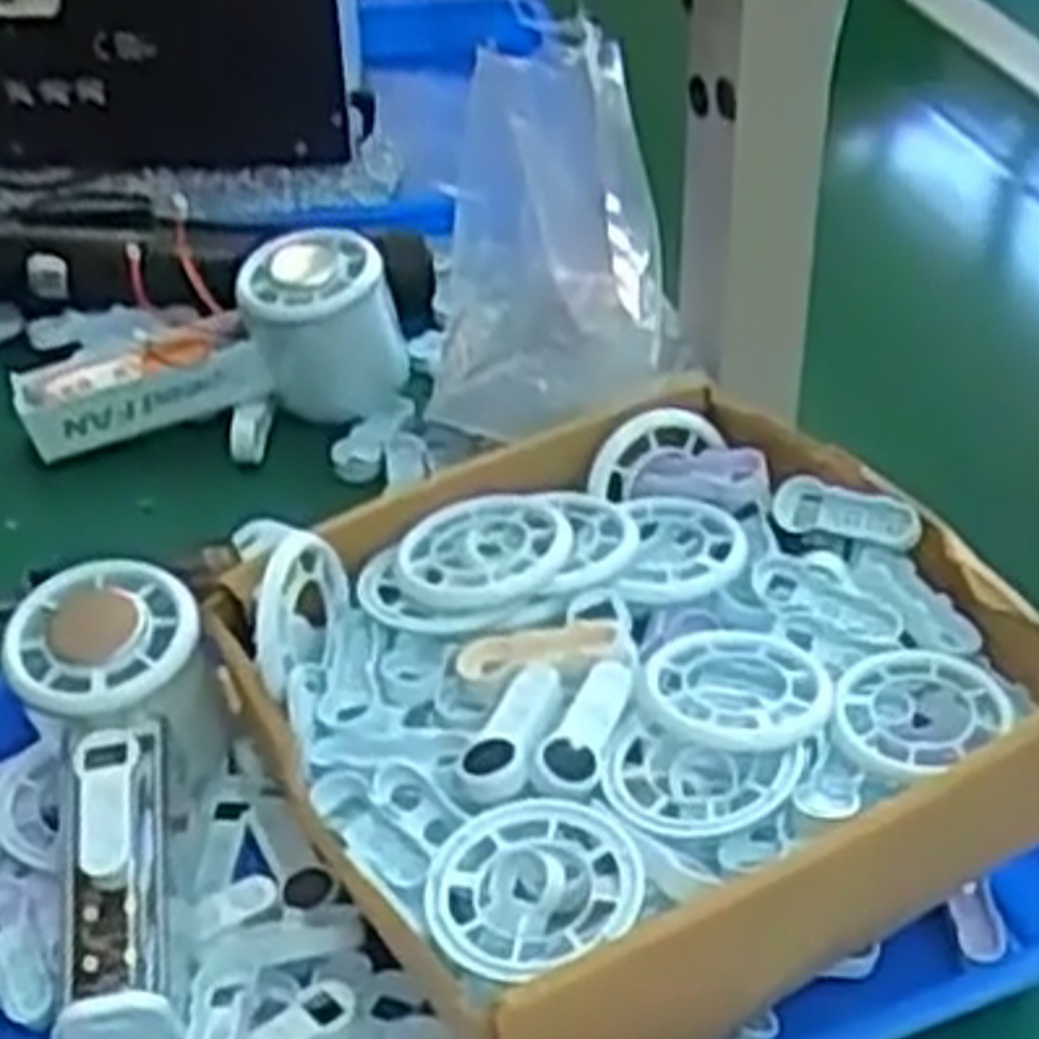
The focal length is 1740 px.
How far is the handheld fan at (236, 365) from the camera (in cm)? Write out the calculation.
Opposite edges: (28, 439), (393, 300)
Actual size ≈ 16.2 cm
Apparent size = √((393 - 28)² + (439 - 300)²) = 391 px
Distance from the camera = focal length · actual size / apparent size = 1740 · 16.2 / 391 = 72.1 cm
